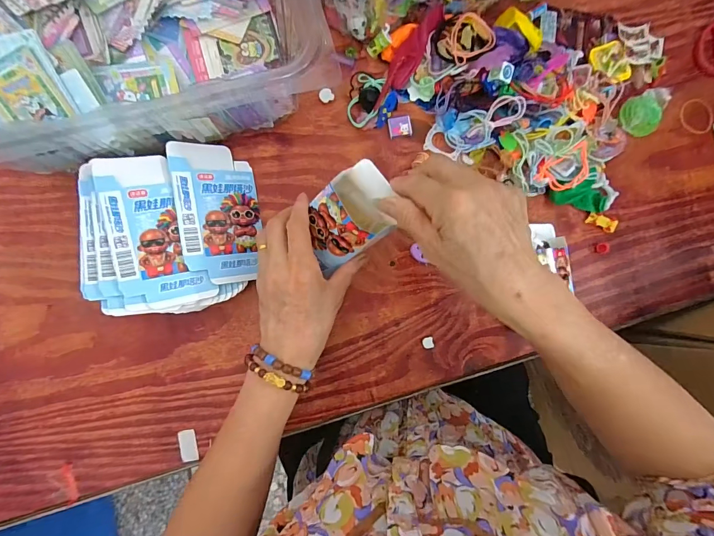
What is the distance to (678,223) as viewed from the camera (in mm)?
434

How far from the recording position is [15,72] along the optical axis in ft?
1.032

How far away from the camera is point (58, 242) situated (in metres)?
0.385

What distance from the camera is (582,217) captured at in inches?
16.66

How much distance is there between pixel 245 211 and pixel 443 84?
26.7cm

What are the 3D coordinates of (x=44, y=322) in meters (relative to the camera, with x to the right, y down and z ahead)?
(-0.329, 0.057, 0.375)

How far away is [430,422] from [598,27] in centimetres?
52.0

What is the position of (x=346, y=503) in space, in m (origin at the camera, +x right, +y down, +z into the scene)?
(-0.008, 0.166, 0.252)

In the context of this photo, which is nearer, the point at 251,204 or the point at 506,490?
the point at 506,490

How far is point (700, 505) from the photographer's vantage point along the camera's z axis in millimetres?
230

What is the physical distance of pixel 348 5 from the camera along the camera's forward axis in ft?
1.161

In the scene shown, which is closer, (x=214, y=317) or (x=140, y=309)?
(x=140, y=309)

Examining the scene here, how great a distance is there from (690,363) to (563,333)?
0.755ft

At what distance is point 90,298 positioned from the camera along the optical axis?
1.101ft

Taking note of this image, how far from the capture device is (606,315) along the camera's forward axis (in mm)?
418

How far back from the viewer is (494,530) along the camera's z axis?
22.3 centimetres

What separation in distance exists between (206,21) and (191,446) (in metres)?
0.439

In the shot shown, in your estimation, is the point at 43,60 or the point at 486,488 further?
the point at 43,60

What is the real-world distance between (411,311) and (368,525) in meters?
0.210

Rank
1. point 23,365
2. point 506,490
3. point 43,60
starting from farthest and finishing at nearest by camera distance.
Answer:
point 23,365, point 43,60, point 506,490

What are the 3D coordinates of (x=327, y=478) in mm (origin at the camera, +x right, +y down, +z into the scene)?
(-23, 166, 282)

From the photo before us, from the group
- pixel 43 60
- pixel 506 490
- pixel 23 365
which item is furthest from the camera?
pixel 23 365

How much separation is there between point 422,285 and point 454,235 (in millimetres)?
166
